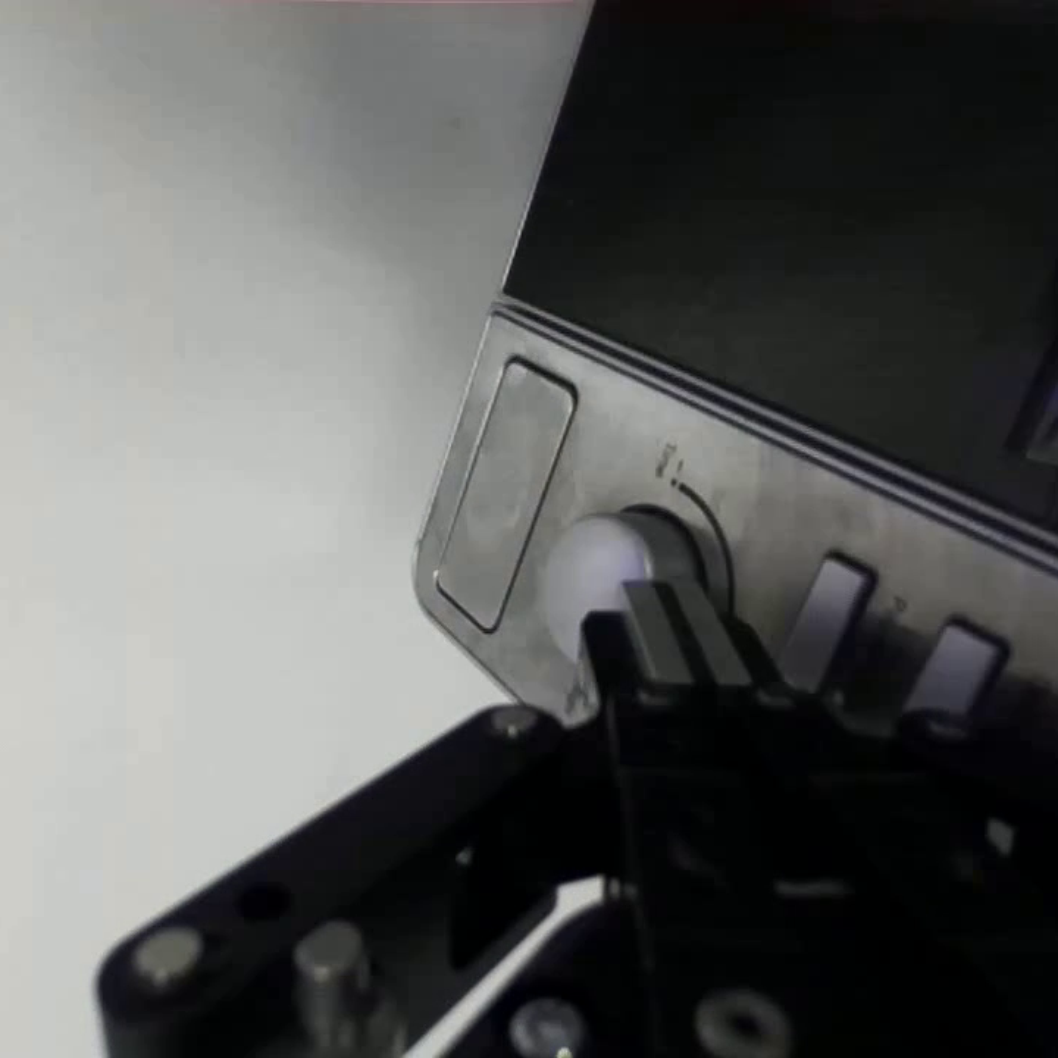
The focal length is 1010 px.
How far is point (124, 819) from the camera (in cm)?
25.7
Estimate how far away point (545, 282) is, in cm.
22.5
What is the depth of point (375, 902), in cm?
9.3
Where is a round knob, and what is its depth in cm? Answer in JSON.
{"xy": [632, 545], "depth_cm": 18.3}
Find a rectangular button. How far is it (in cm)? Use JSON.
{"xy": [534, 401], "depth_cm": 22.5}
